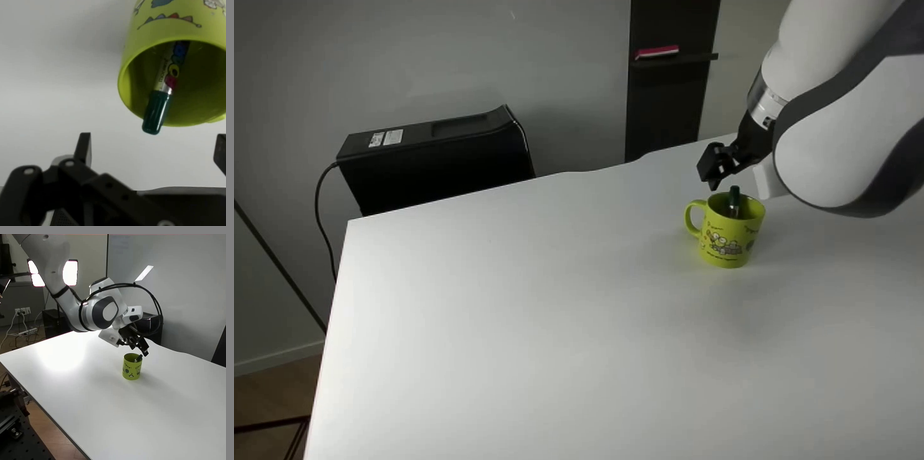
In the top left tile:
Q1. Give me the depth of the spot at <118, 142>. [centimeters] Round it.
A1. 41 centimeters.

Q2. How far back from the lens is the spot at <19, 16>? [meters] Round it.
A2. 0.24 meters.

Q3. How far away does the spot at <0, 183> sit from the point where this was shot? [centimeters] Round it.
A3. 69 centimeters.

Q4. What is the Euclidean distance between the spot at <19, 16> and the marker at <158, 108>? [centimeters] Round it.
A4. 18 centimeters.

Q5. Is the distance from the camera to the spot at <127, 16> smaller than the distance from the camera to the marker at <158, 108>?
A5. No.

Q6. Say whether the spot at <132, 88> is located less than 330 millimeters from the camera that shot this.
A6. Yes.

